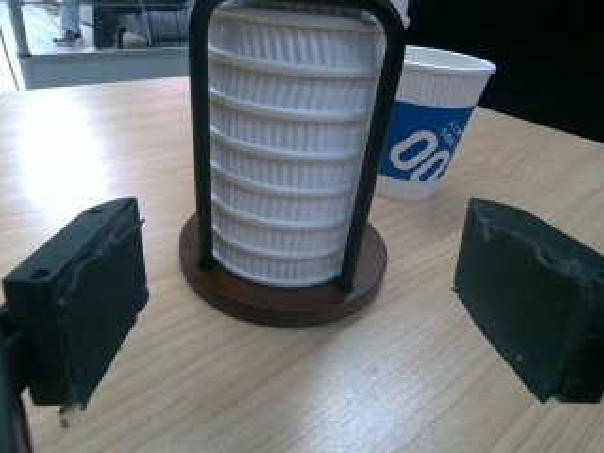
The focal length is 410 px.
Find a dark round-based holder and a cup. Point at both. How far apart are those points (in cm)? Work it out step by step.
Dark round-based holder: at (285, 306), depth: about 17.4 cm
Cup: at (444, 76), depth: about 23.5 cm
Offset in the image plane: about 15.2 cm
Depth offset = 23.5 - 17.4 = 6.1 cm
Total distance = sqrt(offset in the image plane^2 + depth offset^2) = sqrt(15.2^2 + 6.1^2) = 16.4 cm
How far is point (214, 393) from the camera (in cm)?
14.9
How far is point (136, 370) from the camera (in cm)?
15.4
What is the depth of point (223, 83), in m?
0.148
